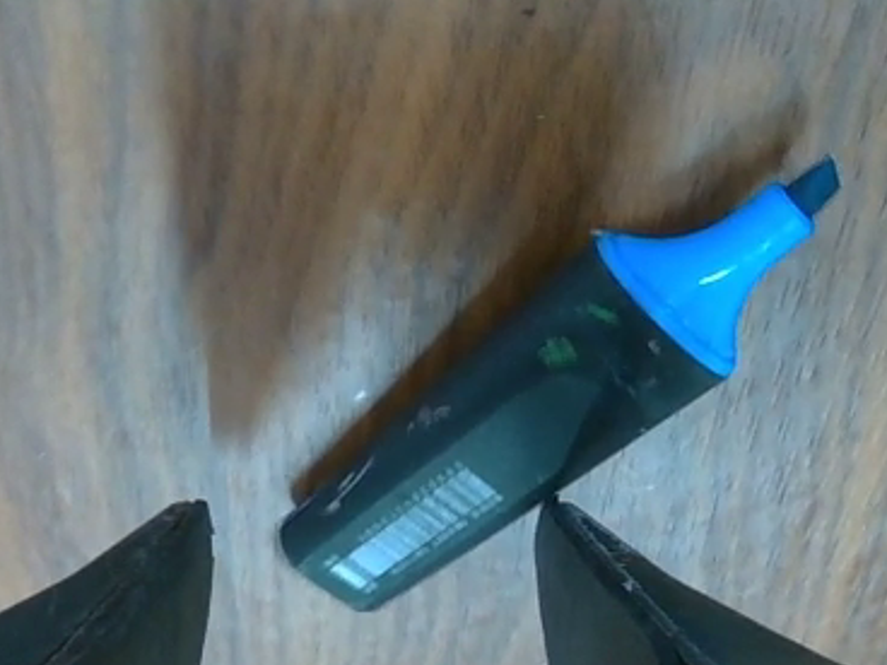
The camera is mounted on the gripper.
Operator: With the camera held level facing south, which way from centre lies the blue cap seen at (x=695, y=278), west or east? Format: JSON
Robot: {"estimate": "west"}
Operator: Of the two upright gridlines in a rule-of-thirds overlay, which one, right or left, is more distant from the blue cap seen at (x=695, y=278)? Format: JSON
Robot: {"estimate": "left"}
